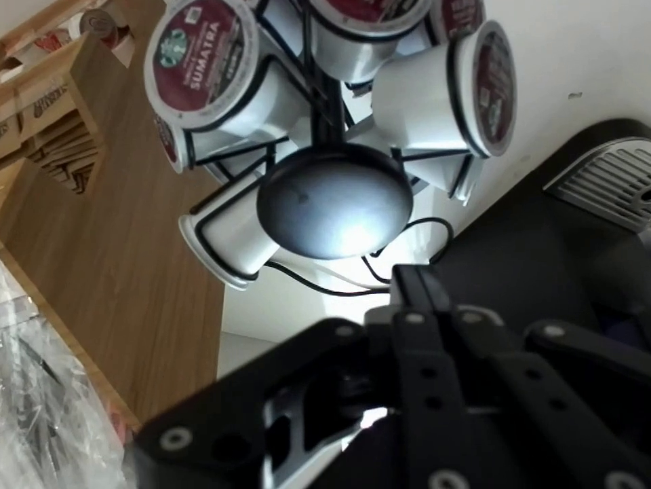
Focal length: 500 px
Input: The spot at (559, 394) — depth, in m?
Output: 0.092 m
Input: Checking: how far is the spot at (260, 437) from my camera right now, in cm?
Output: 8.9 cm
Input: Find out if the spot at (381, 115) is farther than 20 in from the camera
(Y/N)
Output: N
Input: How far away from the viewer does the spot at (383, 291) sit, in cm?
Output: 83.7 cm
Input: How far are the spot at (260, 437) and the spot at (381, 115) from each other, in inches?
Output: 6.0 in
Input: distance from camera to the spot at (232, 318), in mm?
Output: 906 mm
